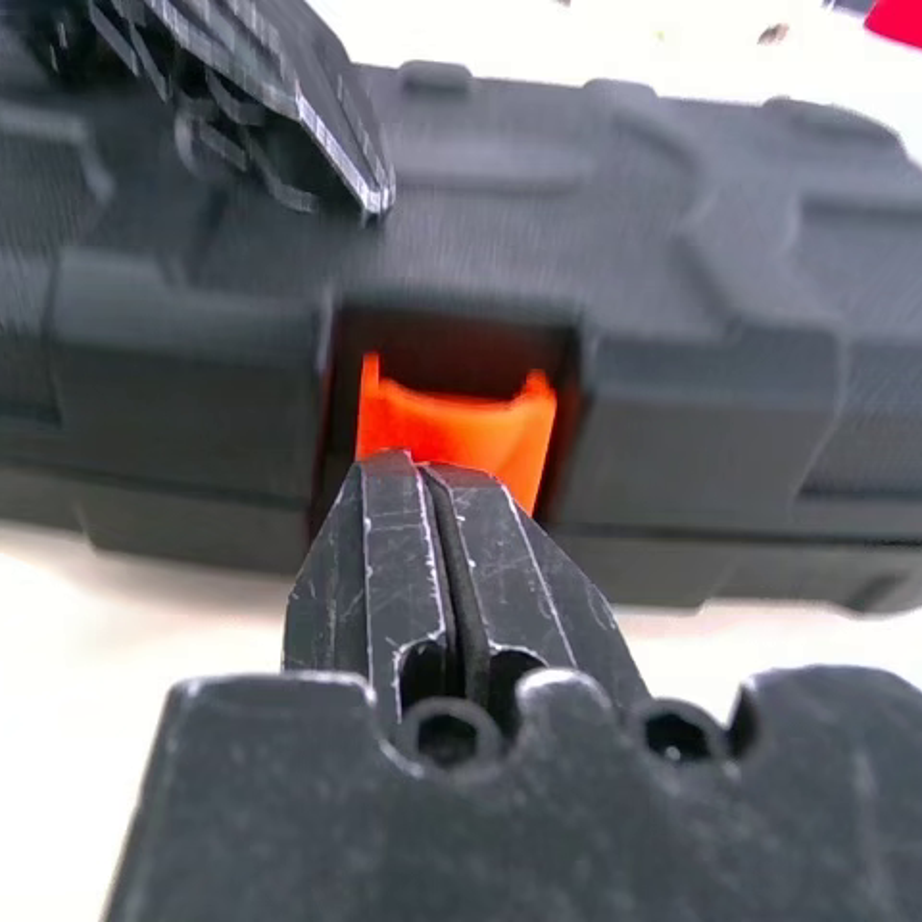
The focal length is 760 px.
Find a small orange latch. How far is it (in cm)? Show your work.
Pixel: (450, 425)
Endpoints: (357, 423), (550, 443)
Size in pixels = sqrt((550 - 357)^2 + (443 - 423)^2) = 194 px
True size: about 2.8 cm
Depth = focal length * true size / size in pixels = 760 * 2.8 / 194 = 11.0 cm
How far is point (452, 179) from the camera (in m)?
0.130
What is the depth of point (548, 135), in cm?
15.4
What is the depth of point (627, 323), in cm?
10.7
